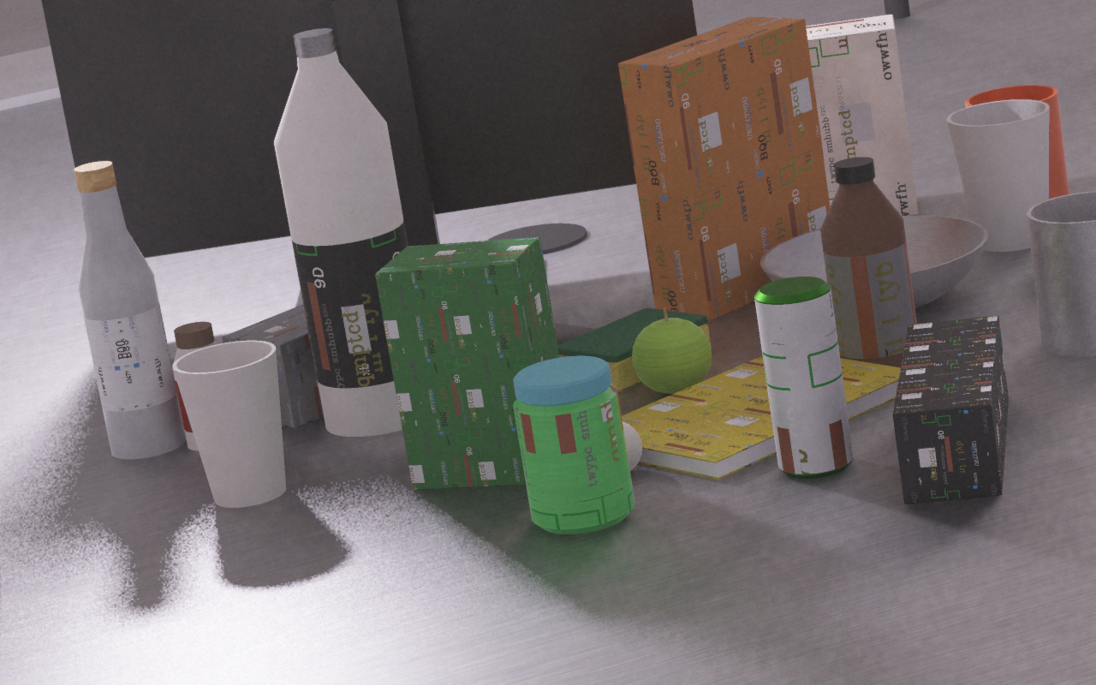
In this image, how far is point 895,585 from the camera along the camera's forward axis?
2060mm

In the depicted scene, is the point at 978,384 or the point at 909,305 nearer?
the point at 978,384

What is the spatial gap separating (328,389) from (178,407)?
5.18 inches

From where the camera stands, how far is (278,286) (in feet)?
9.896

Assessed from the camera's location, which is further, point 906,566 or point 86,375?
point 86,375

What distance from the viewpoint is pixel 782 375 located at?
2.257 metres

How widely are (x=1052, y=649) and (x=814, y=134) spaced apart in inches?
35.70

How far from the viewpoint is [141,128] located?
285.2 centimetres

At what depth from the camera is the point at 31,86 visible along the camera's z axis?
161.87 inches

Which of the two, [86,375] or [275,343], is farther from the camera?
[86,375]

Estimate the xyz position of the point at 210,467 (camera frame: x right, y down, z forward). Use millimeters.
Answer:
(-249, 92, 2409)

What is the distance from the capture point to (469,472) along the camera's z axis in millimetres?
2370

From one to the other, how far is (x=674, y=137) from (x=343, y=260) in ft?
1.059

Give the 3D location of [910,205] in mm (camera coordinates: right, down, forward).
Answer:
(323, -122, 2908)

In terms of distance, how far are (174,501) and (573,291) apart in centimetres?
52.1

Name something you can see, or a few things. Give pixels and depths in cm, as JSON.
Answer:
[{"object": "cup", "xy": [235, 419], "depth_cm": 238.5}, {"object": "bottle", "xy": [125, 326], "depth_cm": 253.7}]

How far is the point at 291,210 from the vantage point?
250.2cm

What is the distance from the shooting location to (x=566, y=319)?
2760 millimetres
